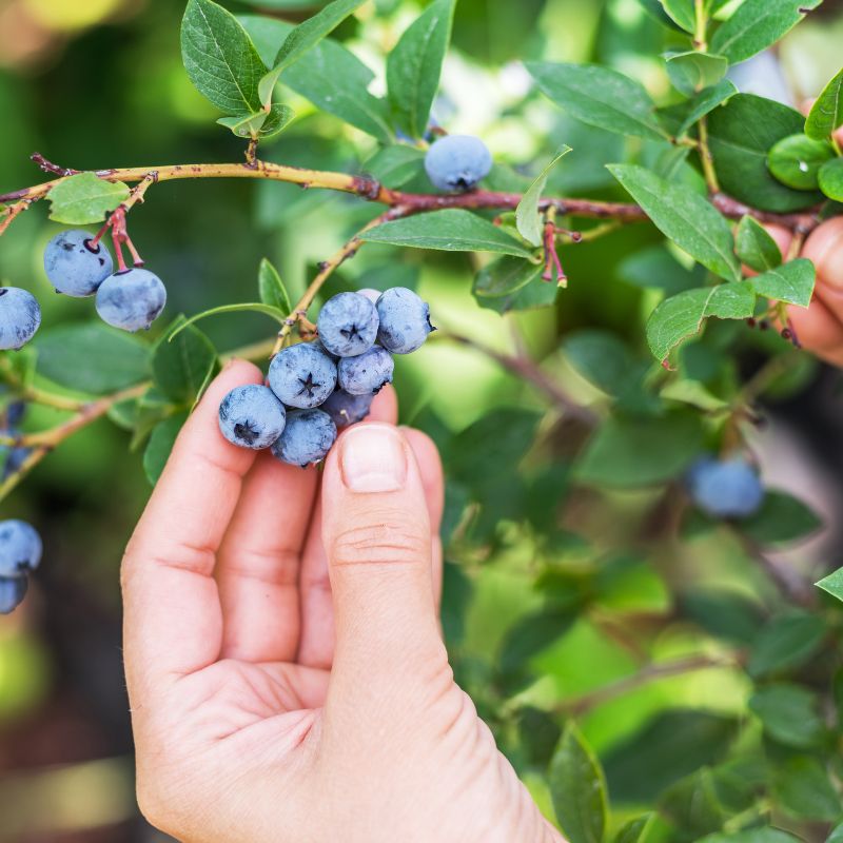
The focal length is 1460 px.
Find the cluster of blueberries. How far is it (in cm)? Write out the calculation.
Pixel: (327, 375)
Edges: (242, 447), (417, 297)
Apparent span = √((417 - 242)² + (447 - 297)²) = 230 px
True span ≈ 5.0 cm
Distance = focal length · true span / apparent span = 1460 · 5.0 / 230 = 31.7 cm
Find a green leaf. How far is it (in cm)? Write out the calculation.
Pixel: (447, 233)
Edges: (360, 235), (531, 254)
Apparent span = √((531 - 360)² + (254 - 235)²) = 172 px
True span ≈ 3.7 cm
Distance = focal length · true span / apparent span = 1460 · 3.7 / 172 = 31.4 cm
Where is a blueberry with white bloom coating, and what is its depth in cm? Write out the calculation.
Pixel: (131, 299)
Edges: (97, 309), (165, 289)
Apparent span = √((165 - 97)² + (309 - 289)²) = 71 px
True span ≈ 1.5 cm
Distance = focal length · true span / apparent span = 1460 · 1.5 / 71 = 30.8 cm
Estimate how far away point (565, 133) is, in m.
0.438
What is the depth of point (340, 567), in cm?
32.5
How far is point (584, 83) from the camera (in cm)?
35.1
